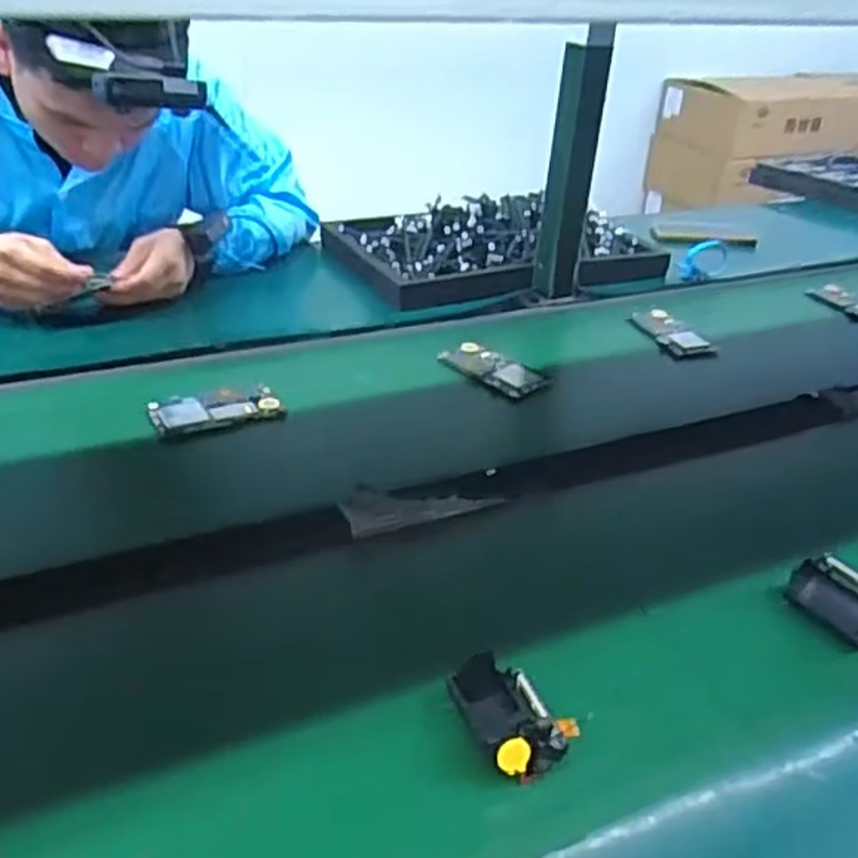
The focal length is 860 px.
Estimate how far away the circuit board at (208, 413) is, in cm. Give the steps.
Endpoints: (150, 423), (281, 400)
Real span ~ 13.2 cm
Span in the image = sqrt((281 - 150)**2 + (423 - 400)**2) = 133 px
Distance from the camera = focal length * real span / span in the image = 860 * 13.2 / 133 = 85.4 cm
